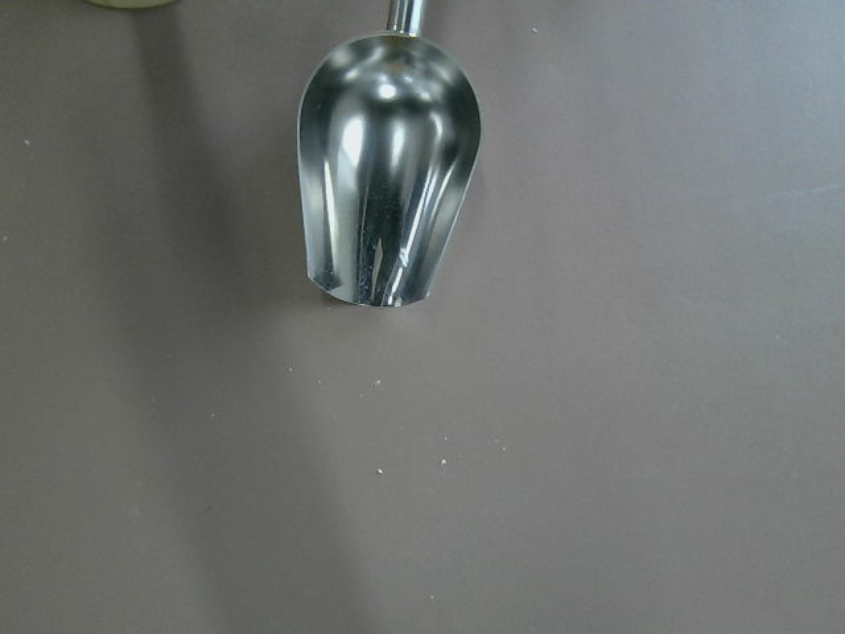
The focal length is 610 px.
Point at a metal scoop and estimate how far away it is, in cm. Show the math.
Location: (388, 108)
Opposite edges: (299, 153), (475, 153)
Span in the image = 475 - 299 = 176 px
Actual span ≈ 9.3 cm
Depth = focal length * actual span / span in the image = 610 * 9.3 / 176 = 32.2 cm
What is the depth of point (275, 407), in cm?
37.0
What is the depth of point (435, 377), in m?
0.37
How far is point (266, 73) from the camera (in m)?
0.35
